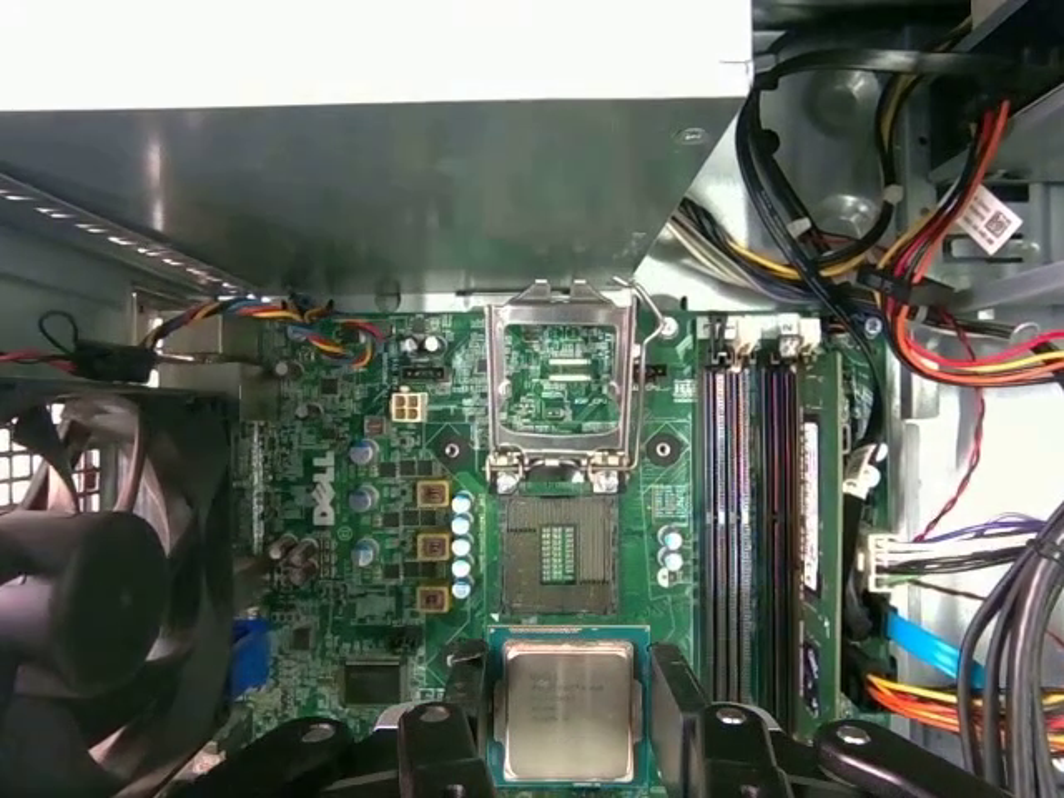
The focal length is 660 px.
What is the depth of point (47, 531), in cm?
12.9
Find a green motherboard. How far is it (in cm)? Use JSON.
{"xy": [358, 551], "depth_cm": 22.7}
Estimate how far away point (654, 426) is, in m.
0.23
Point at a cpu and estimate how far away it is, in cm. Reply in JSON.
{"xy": [569, 704], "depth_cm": 14.9}
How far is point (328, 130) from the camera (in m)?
0.10
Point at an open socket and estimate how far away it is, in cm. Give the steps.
Pixel: (561, 557)
Edge pixels: (499, 554), (617, 554)
Apparent size = 617 - 499 = 118 px
True size ≈ 4.2 cm
Depth = focal length · true size / apparent size = 660 · 4.2 / 118 = 23.5 cm
